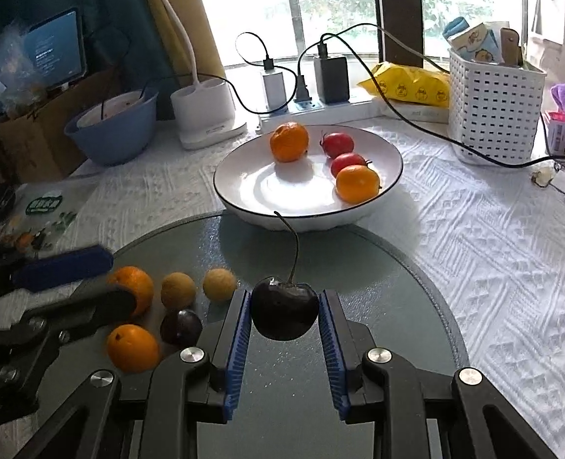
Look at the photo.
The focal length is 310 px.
Estimate the distance between the camera and the spot at column 281, row 164. Give it in millimeters. No need to be exact. Leave out the unit.
330
In this picture, how far from the camera is the spot at column 397, row 362 in millimeters? No need to be exact. Leave out the unit.
77
I'm trying to figure out if the spot at column 425, row 217 or the spot at column 287, row 294 is closer to the camera. Which?
spot at column 287, row 294
How far does the spot at column 333, row 451 lie from the point of view of this shot in millimeters? No need to be exact. Leave out the unit.
124
Give the 3D distance separating the spot at column 425, row 217 and the spot at column 281, row 164. Give it in millimeters. No need to be exact. Leave out the unit.
165
please estimate depth for the spot at column 303, row 195
Give it in millimeters. No need to be exact. Leave out the unit.
279
